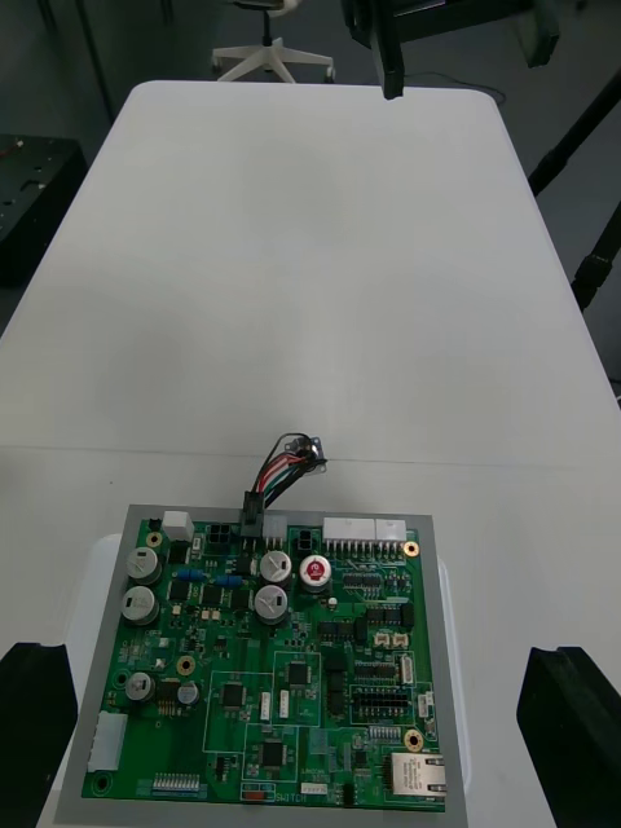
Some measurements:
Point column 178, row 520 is 18.1 cm above the table.
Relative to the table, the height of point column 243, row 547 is 16.2 cm.
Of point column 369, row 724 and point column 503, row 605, point column 369, row 724 is higher.
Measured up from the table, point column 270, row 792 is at 15.7 cm.
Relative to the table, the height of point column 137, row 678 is 16.8 cm.
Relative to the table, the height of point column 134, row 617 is 17.1 cm.
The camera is 45.7 cm above the table.
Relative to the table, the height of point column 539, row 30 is 34.8 cm.
